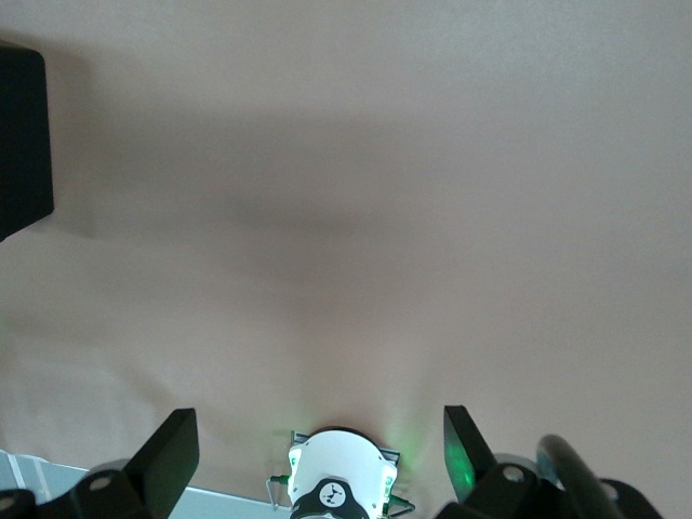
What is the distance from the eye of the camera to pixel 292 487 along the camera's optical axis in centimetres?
66.2

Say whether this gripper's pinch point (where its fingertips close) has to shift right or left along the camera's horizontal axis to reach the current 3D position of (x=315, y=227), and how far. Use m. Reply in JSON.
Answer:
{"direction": "left", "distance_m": 0.034}

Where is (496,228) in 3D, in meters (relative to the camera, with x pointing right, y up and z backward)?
(0.184, 0.040, -0.520)

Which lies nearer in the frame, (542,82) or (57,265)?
(542,82)

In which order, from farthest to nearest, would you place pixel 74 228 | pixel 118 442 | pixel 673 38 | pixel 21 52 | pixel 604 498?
pixel 118 442
pixel 74 228
pixel 21 52
pixel 673 38
pixel 604 498

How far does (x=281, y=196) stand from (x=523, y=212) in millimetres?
304

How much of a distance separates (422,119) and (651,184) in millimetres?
270

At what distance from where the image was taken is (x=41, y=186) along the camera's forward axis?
0.571 m

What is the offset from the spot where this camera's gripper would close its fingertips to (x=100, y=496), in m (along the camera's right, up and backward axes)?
(-0.048, 0.004, 0.065)

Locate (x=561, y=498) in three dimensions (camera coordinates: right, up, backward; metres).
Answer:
(0.051, -0.057, -0.099)

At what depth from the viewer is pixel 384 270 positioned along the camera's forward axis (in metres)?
0.568

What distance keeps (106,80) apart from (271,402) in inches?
20.84

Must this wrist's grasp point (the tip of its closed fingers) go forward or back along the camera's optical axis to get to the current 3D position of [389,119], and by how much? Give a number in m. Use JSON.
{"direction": "forward", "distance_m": 0.324}

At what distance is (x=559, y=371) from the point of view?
58.6 cm

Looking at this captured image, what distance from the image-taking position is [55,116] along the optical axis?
0.555m

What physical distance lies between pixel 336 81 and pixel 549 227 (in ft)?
1.014

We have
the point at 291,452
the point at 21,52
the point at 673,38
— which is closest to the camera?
the point at 673,38

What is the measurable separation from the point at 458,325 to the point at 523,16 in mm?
377

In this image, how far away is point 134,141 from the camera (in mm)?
551

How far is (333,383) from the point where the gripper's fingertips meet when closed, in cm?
51.6

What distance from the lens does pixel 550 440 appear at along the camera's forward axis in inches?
4.84

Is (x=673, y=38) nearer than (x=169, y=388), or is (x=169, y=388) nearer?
(x=673, y=38)

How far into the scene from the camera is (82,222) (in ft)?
2.021

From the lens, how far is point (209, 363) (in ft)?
2.256

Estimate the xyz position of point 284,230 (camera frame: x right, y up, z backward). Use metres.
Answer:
(-0.086, 0.041, -0.568)

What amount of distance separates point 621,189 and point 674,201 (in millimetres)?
60
